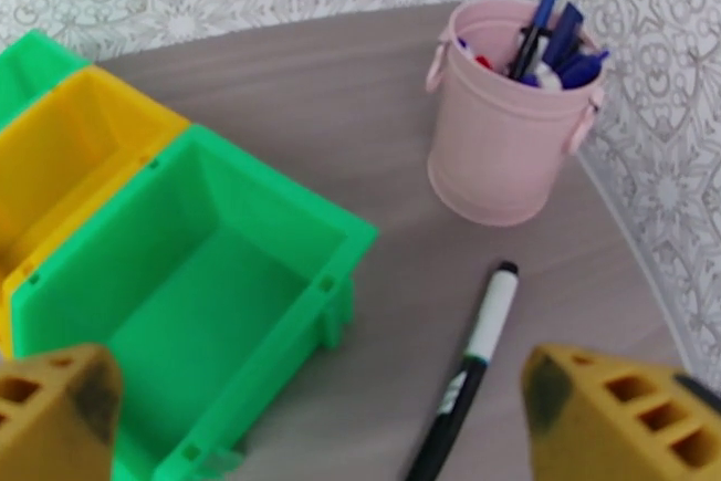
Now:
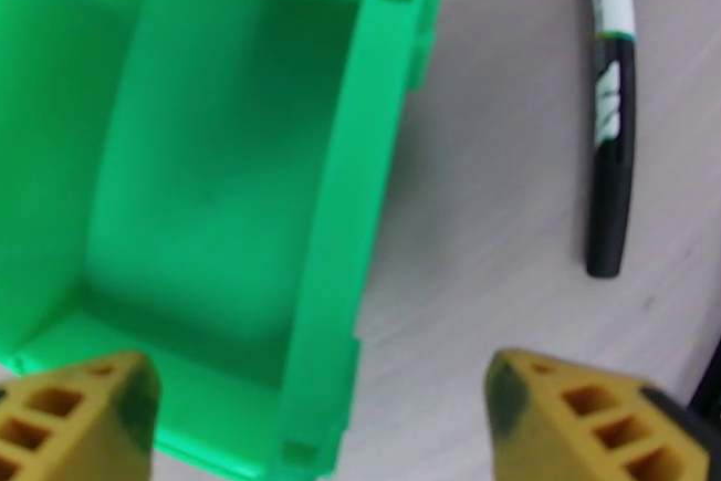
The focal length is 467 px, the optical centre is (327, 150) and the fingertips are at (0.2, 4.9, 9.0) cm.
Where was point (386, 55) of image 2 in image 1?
[305, 309]
